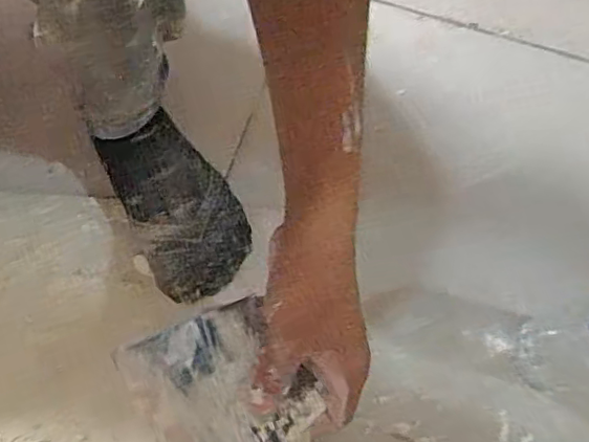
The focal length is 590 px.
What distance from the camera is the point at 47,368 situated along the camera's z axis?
17.31 inches

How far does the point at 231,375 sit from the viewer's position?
1.173 ft

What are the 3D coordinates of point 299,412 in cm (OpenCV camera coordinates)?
(0.0, 11.2, 35.2)

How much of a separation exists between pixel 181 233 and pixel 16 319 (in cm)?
15.6

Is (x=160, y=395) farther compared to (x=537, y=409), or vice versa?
(x=537, y=409)

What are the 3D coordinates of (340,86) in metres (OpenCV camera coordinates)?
(0.023, -0.075, 0.336)

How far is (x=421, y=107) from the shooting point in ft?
2.058

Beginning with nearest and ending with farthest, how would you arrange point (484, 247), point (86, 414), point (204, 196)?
point (86, 414), point (204, 196), point (484, 247)

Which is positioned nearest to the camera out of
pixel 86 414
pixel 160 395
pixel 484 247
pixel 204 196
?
pixel 160 395

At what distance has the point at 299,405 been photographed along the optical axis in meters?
0.353

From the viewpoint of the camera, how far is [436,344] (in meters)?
0.511

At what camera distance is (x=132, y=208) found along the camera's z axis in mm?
469

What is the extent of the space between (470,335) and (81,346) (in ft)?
1.040

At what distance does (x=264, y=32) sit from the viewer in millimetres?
364

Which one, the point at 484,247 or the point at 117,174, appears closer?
the point at 117,174

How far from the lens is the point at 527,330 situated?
0.516 meters

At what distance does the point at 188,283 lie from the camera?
1.535 ft

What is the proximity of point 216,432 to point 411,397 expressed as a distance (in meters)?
0.197

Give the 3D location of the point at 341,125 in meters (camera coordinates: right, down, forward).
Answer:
(0.023, -0.054, 0.335)

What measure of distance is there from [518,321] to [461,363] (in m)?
0.061

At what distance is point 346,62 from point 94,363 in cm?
29.5

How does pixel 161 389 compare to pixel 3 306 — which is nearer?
pixel 161 389

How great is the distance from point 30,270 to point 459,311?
1.197ft
